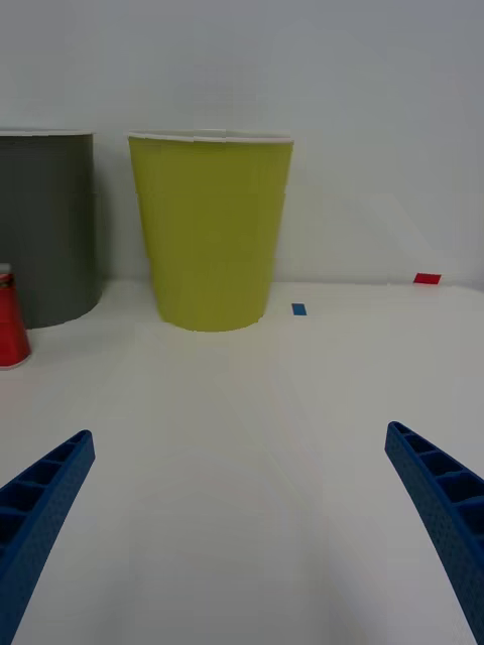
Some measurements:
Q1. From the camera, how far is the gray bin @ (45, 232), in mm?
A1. Roughly 457 mm.

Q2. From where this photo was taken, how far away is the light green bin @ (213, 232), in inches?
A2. About 17.7 in.

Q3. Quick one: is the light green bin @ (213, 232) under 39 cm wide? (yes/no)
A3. Yes

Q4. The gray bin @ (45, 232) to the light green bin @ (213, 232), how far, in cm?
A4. Just about 19.6 cm.

